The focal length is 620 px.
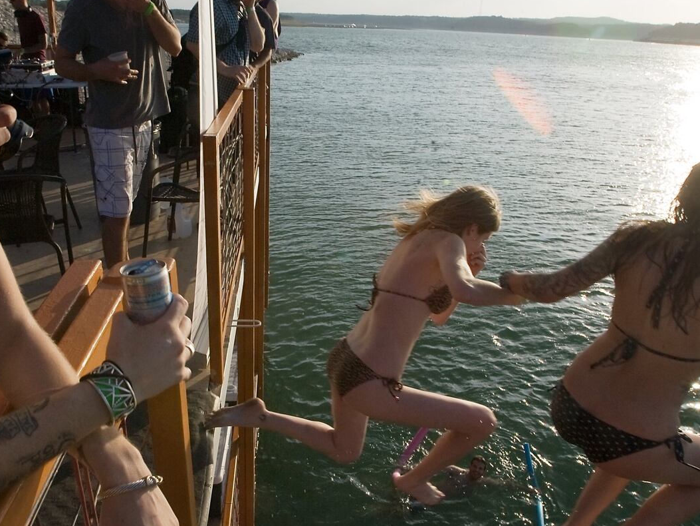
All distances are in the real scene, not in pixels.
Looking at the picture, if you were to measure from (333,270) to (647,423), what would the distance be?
6.12m

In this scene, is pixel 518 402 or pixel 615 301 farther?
pixel 518 402

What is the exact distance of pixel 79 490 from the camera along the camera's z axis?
1.41 m

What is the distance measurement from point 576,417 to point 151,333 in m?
2.79

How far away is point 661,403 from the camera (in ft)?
10.6

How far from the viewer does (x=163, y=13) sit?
4.35 m

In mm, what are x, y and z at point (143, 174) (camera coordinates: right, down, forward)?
(-1641, -703, 4825)

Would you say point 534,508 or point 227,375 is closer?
point 227,375

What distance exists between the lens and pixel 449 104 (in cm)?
2718

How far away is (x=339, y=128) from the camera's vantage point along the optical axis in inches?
771

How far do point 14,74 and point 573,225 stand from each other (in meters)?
9.86

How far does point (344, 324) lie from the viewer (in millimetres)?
7647

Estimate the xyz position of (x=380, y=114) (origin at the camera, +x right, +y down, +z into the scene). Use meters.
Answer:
(1.10, -5.46, 22.96)

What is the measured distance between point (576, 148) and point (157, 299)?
18.8 meters

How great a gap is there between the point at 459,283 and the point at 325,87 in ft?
93.9

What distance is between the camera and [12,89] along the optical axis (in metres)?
8.61

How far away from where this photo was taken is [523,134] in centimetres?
2033

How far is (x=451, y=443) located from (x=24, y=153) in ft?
15.9

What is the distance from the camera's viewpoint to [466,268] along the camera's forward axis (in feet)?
11.3

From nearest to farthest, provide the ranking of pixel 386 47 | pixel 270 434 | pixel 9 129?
pixel 9 129 → pixel 270 434 → pixel 386 47

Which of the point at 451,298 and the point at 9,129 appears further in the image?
the point at 451,298

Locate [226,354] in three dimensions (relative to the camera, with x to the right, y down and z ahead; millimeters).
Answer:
(-731, 539, 3609)

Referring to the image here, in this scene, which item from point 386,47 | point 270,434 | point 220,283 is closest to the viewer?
point 220,283
